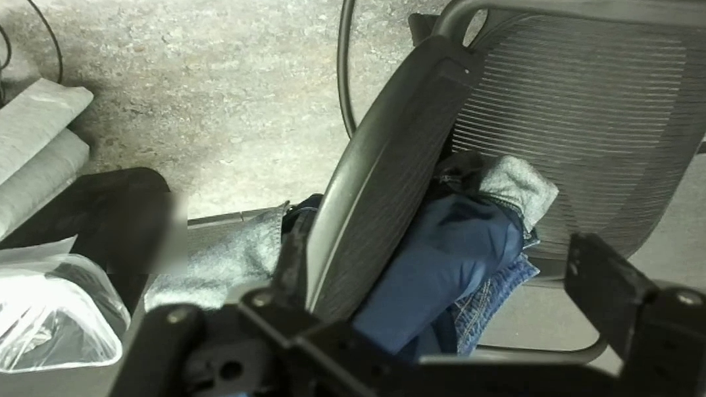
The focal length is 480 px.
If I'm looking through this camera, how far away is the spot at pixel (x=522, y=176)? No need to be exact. 56 cm.
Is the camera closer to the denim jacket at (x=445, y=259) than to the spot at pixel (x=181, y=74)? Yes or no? Yes.
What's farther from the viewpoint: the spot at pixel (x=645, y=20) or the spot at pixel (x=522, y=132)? The spot at pixel (x=522, y=132).
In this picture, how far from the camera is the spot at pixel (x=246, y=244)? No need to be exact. 56 cm.
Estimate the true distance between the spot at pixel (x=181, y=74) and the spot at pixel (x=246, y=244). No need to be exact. 91 cm.
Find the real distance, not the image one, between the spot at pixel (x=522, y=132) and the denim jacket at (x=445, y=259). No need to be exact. 50 cm.
